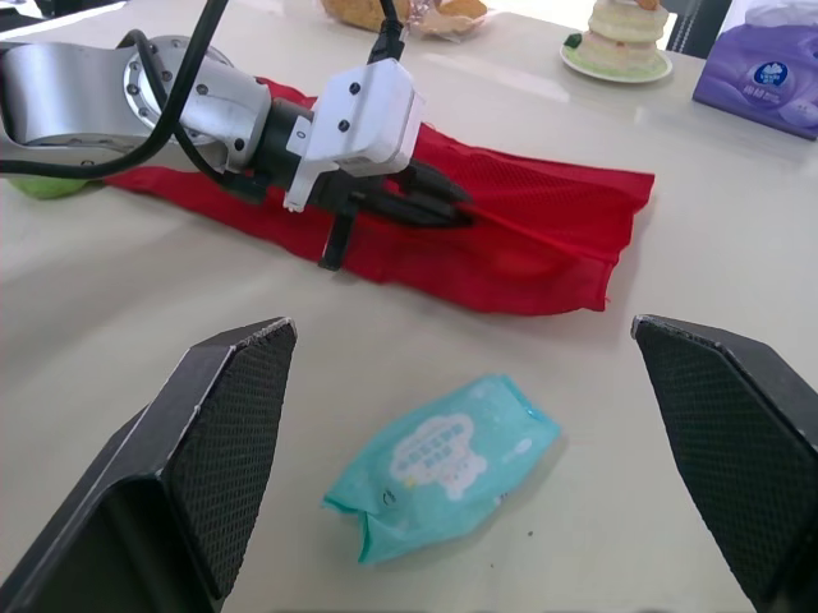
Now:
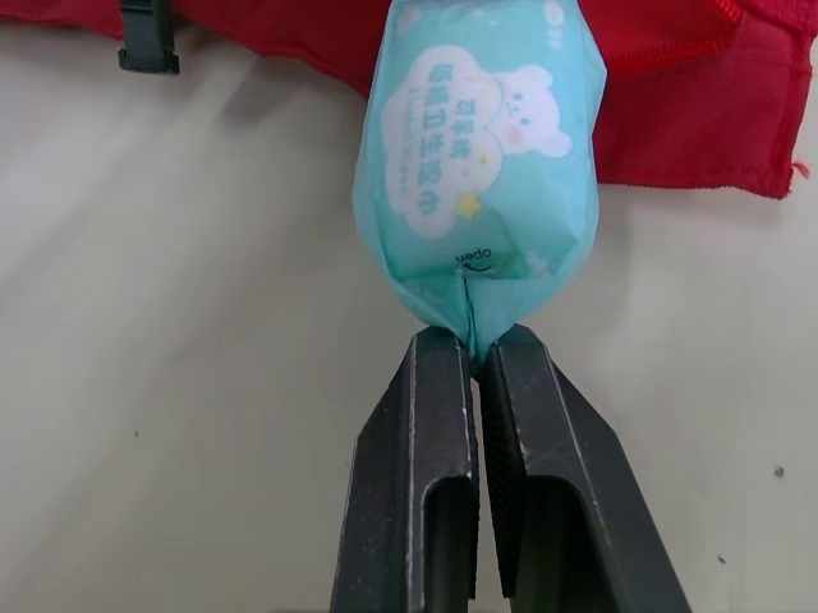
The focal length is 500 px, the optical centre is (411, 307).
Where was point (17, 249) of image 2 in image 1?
[190, 345]
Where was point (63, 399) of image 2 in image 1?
hidden
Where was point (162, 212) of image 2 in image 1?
hidden
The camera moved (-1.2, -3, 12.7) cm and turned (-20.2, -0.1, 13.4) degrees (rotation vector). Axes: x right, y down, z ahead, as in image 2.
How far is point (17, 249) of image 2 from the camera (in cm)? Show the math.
In image 1: (190, 345)
Lens distortion: small
Corrected for the turn = (190, 345) rotated by (20.2, 0.1, -13.4) degrees = (181, 219)
Parallax in x = 181 − 17 = 164 px
Pixels from centre = 181 − 411 = -230 px
Depth = (focal length × move right − pixels from centre × move ahead) ÷ parallax = (500 × (-1.2) − (-230) × 12.7) ÷ 164 = (-600 − (-2921)) ÷ 164 = 2321 ÷ 164 = 14.2 cm
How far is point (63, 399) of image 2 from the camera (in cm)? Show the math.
In image 1: hidden, so can't triangulate
Depth ≈ 11.8 cm
